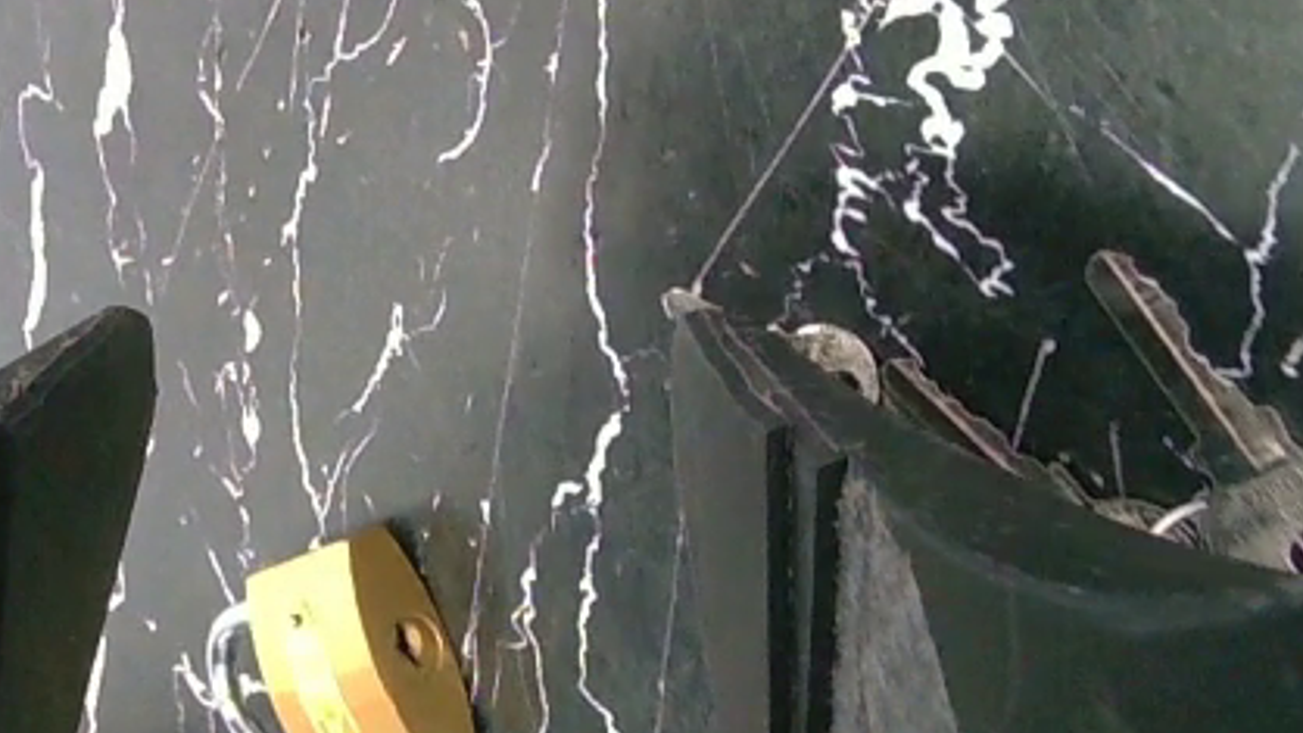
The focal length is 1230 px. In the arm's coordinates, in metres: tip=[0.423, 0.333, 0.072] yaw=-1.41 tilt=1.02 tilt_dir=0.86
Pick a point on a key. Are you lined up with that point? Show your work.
Key: at (1279, 494)
Going straight down, the gripper lands at: (655, 264)
Gap right in the picture ≈ 0.082 m
Gap up in the picture ≈ -0.012 m
Picture right, in the arm's axes = (cos(yaw), sin(yaw)) = (cos(-1.41), sin(-1.41)) = (0.160, -0.987)
Picture up, in the arm's axes = (-sin(yaw), cos(yaw)) = (0.987, 0.160)
Move = gap right × picture right + gap up × picture up = 0.082 × (0.160, -0.987) + (-0.012) × (0.987, 0.160) = (0.001, -0.083) m
Target = tip + move = (0.423, 0.333) + (0.001, -0.083) = (0.424, 0.250) m
Distance to move = √(0.001² + (-0.083)²) = 0.083 m
Lined up (within 0.02 m)? 0.083 ≥ 0.02, so no
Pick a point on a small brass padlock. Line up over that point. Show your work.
Small brass padlock: at (353, 647)
Going straight down, the gripper lands at: (655, 264)
Gap right in the picture ≈ -0.052 m
Gap up in the picture ≈ -0.078 m
Picture right, in the arm's axes = (cos(yaw), sin(yaw)) = (cos(-1.41), sin(-1.41)) = (0.160, -0.987)
Picture up, in the arm's axes = (-sin(yaw), cos(yaw)) = (0.987, 0.160)
Move = gap right × picture right + gap up × picture up = -0.052 × (0.160, -0.987) + (-0.078) × (0.987, 0.160) = (-0.085, 0.039) m
Target = tip + move = (0.423, 0.333) + (-0.085, 0.039) = (0.338, 0.372) m
Distance to move = √((-0.085)² + 0.039²) = 0.094 m
Lined up before the move (within 0.02 m)? 0.094 ≥ 0.02, so no
